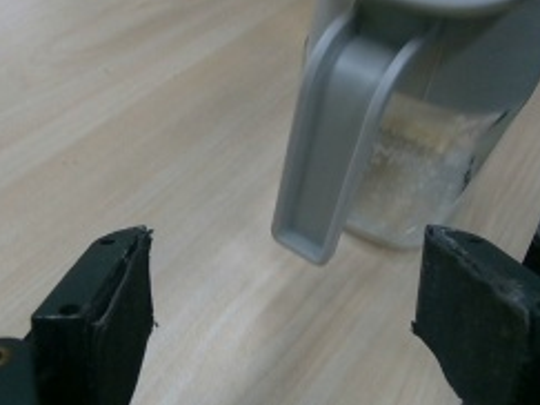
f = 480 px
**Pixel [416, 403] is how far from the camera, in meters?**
about 0.153 meters

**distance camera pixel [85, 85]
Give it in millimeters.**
about 250 millimeters

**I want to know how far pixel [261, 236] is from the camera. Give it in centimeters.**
about 19.3 centimeters

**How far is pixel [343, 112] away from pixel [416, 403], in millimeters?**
about 96 millimeters

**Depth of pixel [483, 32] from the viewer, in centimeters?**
about 12.8 centimeters

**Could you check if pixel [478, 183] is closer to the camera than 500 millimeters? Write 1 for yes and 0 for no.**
1

